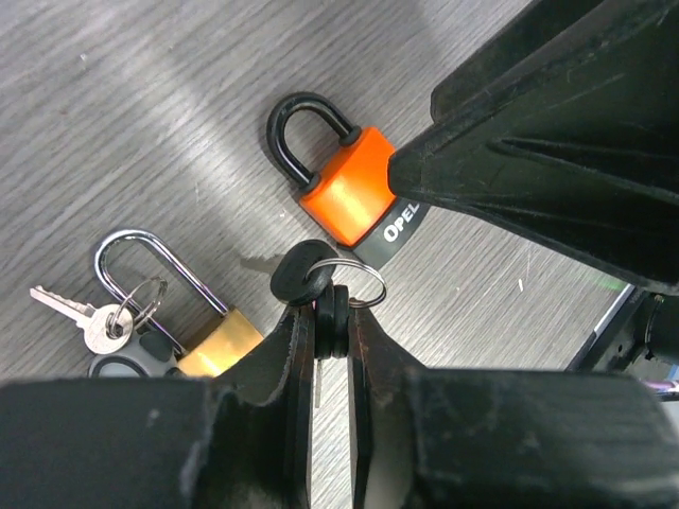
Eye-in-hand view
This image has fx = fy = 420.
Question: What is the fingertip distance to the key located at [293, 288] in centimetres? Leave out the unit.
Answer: 2.5

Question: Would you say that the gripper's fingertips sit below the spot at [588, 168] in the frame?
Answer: yes

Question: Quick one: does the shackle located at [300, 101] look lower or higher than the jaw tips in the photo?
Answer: higher

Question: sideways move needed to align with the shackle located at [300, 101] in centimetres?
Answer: 1.1 to the left

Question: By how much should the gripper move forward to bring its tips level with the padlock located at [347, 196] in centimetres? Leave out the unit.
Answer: 3.7

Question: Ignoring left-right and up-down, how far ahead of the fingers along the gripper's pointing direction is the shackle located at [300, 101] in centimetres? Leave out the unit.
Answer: 5.9

